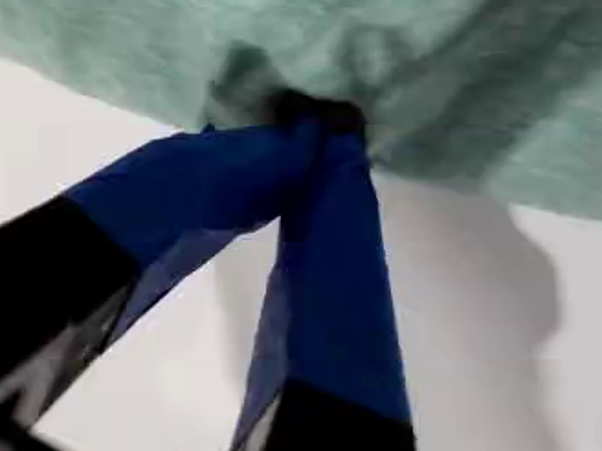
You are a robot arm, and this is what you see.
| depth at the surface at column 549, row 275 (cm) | 17 |
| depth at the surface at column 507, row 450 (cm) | 18 |
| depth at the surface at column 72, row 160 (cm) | 22 |
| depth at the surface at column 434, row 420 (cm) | 18 |
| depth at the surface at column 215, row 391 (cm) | 21 |
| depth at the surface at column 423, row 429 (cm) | 18 |
